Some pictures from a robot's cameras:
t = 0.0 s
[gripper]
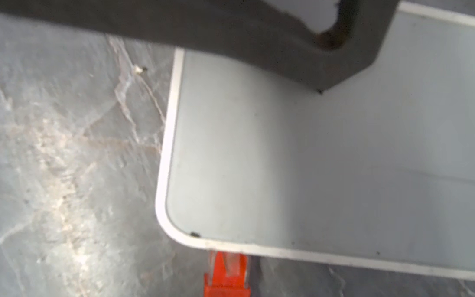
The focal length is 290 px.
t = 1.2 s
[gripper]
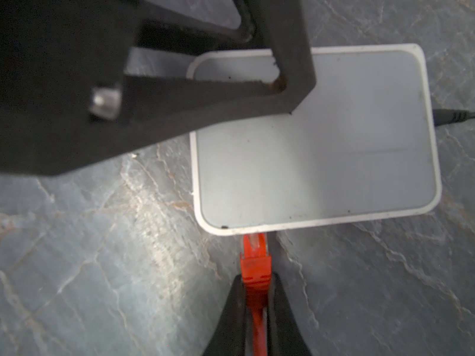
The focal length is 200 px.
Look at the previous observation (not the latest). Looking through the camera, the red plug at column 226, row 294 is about 8 cm away.
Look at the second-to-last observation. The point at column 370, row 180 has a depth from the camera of 9 cm.
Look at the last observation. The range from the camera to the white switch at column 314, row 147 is 8 cm.
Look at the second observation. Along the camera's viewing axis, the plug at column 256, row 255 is 9 cm out.
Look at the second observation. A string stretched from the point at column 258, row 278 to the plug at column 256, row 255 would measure 1 cm.
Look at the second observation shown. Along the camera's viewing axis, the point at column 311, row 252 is 10 cm out.
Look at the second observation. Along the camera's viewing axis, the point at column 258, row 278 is 9 cm out.
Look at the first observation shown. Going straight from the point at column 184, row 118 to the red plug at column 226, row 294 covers 5 cm.
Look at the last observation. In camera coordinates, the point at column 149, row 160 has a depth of 10 cm.
